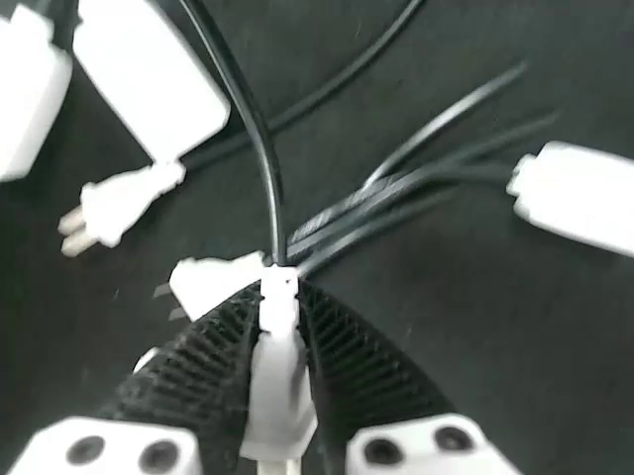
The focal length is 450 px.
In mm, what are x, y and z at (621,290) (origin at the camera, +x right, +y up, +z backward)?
(137, -26, -199)

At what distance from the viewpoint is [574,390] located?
216 millimetres

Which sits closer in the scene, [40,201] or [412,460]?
[412,460]

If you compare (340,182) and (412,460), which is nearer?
(412,460)

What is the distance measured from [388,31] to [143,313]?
15.2 cm

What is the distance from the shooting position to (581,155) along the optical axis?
0.528 ft

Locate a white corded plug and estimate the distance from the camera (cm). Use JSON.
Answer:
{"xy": [276, 376], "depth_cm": 11.8}

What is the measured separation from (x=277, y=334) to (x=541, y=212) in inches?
4.51

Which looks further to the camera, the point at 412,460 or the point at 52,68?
the point at 52,68

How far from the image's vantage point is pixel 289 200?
0.596 ft

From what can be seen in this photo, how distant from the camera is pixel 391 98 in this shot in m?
0.170

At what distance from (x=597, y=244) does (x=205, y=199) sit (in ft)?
0.543

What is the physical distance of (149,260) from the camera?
0.189 metres

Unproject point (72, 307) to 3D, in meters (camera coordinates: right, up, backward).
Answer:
(-0.103, -0.033, -0.195)

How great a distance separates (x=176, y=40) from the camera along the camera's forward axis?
0.148 meters

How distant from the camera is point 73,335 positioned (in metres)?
0.199

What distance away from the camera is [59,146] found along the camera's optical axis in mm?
172

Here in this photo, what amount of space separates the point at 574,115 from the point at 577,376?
0.403ft
